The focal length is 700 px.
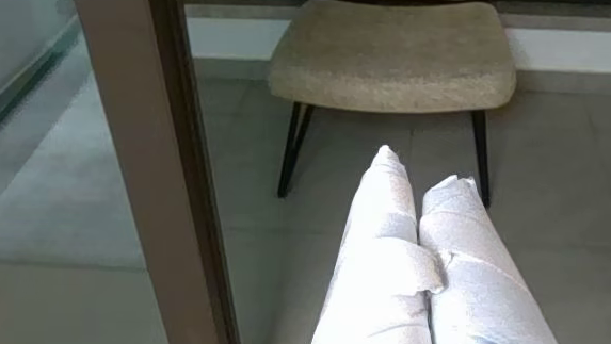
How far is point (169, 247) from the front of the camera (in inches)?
38.68

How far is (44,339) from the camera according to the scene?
46.77 inches

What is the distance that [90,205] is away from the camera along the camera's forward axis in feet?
3.192

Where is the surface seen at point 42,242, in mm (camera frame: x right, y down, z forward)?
(-385, 106, 1038)

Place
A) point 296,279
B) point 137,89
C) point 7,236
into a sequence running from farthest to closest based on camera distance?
point 296,279 → point 7,236 → point 137,89

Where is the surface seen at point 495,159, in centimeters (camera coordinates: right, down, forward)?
(56.6, -3.6, 206.1)

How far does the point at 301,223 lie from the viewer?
6.198 feet

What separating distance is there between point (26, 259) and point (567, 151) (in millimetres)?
1595

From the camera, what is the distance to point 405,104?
1770mm

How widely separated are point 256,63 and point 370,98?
0.818m

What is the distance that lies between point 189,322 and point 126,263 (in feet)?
0.445

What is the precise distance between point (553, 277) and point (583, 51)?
102.8 centimetres

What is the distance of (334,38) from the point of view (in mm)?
1943

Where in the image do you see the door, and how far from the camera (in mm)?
(153, 185), 919 mm

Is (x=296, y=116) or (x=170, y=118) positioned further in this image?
(x=296, y=116)

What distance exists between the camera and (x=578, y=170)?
2.016 meters

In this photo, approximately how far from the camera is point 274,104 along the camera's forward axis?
2.336m

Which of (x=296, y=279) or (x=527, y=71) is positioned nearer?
(x=296, y=279)
